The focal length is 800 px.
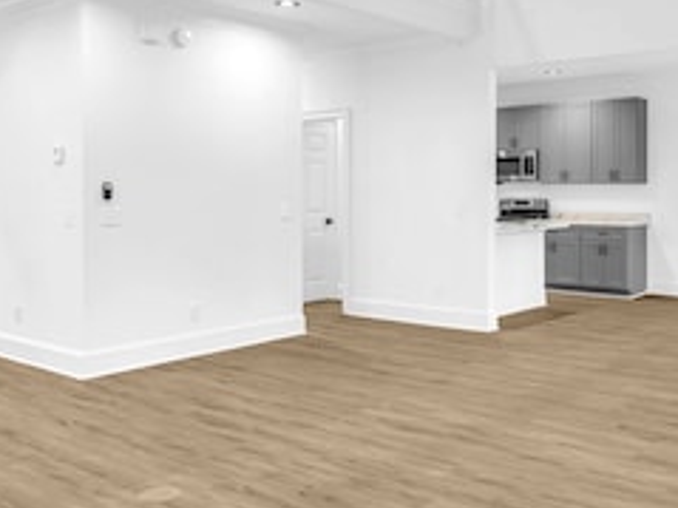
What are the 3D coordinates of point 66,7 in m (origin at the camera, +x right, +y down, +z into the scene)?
(-1.76, -1.66, 5.53)

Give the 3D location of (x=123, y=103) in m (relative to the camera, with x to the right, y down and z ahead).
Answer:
(-1.42, -1.04, 5.69)

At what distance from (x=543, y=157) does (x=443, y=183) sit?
2718 millimetres

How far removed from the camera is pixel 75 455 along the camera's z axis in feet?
13.3

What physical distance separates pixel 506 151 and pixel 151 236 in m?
5.16

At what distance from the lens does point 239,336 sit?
646 centimetres

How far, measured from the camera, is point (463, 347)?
6.22 m

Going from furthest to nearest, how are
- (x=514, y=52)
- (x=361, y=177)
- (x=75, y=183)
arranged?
(x=361, y=177) → (x=514, y=52) → (x=75, y=183)

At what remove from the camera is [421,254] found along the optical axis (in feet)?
24.0

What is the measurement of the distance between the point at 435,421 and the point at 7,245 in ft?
11.8

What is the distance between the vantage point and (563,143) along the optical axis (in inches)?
358

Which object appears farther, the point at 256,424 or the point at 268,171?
the point at 268,171

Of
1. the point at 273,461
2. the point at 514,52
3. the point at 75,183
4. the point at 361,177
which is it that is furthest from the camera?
the point at 361,177

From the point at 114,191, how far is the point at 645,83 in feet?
19.6

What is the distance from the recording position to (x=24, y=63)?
5.97 m

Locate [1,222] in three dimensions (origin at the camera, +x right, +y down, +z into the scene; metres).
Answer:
(-2.40, -0.26, 6.32)

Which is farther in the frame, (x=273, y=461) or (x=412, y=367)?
(x=412, y=367)

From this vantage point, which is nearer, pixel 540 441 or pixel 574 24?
pixel 540 441

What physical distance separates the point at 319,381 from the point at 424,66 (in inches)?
128

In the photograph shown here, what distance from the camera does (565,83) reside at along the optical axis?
928cm

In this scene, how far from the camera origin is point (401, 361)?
5.80m

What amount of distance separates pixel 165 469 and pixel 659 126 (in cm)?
686

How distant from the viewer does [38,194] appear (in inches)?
232
